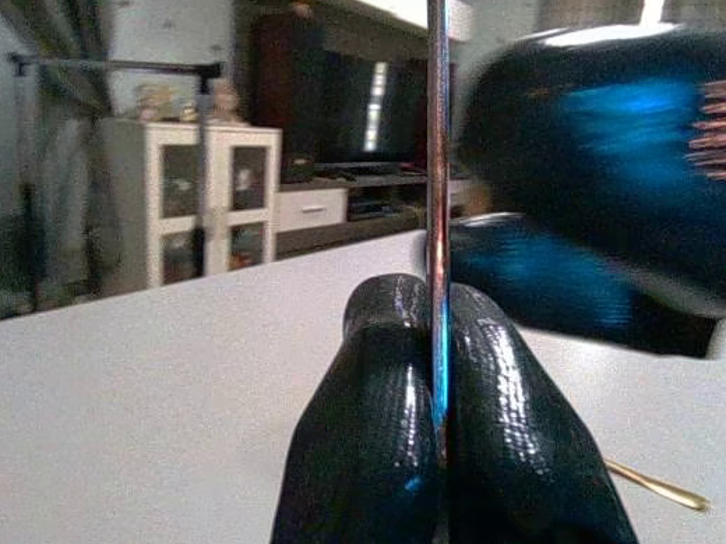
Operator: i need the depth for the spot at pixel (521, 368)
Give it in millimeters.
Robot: 69 mm
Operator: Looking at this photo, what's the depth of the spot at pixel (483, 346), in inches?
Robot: 3 in
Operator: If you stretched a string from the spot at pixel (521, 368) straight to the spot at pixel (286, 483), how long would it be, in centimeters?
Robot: 3 cm
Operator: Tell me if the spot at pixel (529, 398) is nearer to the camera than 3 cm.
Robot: no
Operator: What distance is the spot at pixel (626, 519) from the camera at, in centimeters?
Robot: 6 cm
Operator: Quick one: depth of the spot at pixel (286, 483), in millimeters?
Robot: 63 mm
